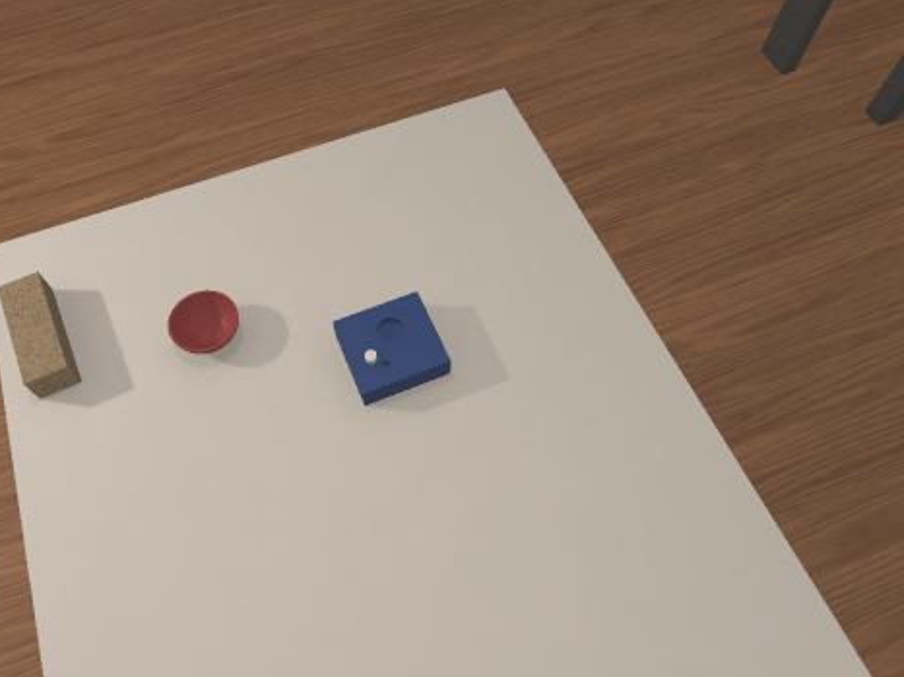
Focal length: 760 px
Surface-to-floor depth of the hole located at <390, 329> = 10 millimeters
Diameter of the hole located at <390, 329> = 37 millimeters
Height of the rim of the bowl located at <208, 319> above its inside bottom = 35 millimeters
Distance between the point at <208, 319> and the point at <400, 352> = 298 millimeters
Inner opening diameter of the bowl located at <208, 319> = 93 millimeters
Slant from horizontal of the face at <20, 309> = 0 degrees
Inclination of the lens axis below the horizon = 62 degrees
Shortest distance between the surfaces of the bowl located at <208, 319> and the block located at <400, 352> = 135 millimeters
